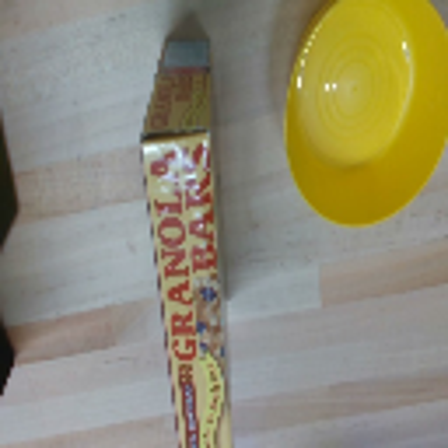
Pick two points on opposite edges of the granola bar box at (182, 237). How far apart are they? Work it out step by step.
Actual size ≈ 2.7 cm
Opposite edges: (154, 239), (214, 236)
Size in the image = √((214 - 154)² + (239 - 236)²) = 60 px
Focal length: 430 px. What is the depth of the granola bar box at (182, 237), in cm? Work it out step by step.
Distance from the camera = focal length × actual size / size in the image = 430 × 2.7 / 60 = 19.4 cm
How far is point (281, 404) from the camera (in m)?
0.44
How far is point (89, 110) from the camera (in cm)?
31.5
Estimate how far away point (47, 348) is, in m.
0.40
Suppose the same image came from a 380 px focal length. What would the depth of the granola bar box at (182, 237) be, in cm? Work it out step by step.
Distance from the camera = focal length × actual size / size in the image = 380 × 2.7 / 60 = 17.1 cm
